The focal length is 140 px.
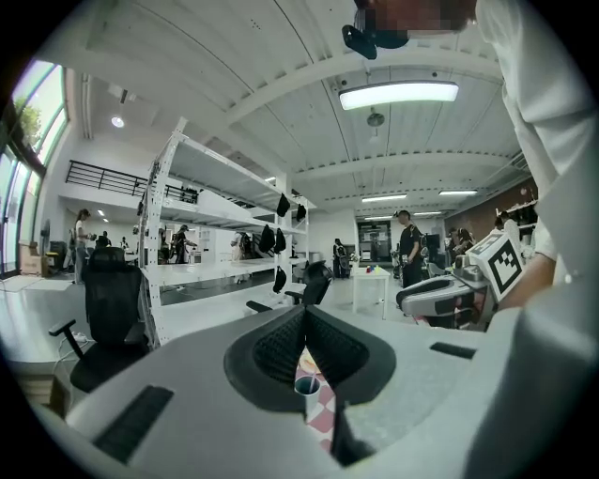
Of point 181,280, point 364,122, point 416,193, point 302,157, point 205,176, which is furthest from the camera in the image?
point 416,193

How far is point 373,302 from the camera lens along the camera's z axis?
8.673ft

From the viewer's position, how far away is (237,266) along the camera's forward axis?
3.766ft

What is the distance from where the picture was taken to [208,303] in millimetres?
1132

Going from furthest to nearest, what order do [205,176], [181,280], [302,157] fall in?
1. [302,157]
2. [205,176]
3. [181,280]

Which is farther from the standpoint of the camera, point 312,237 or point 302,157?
point 312,237

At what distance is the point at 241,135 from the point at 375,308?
3626 mm

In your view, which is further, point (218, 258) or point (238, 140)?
point (218, 258)

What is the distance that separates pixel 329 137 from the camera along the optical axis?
6.143ft

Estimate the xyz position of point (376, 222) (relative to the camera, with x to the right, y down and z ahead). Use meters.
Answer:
(2.873, -0.648, 4.907)

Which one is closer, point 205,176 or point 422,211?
point 205,176

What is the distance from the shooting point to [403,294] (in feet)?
0.624

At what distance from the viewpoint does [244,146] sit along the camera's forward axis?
1.703m

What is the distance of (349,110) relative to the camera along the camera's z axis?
1.323 meters

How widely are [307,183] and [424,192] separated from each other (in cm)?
363.0

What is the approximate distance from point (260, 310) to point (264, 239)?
611mm

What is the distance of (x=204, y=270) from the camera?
0.891m

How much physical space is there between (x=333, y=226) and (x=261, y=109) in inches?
158.93

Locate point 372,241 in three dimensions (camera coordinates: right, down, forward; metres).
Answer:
(2.712, 0.094, 4.931)

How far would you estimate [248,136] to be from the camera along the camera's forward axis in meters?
1.678

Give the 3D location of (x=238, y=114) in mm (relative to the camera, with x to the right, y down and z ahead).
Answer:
(-712, -1440, 1224)

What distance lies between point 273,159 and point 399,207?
191.66 inches

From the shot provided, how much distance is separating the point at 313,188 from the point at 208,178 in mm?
2950
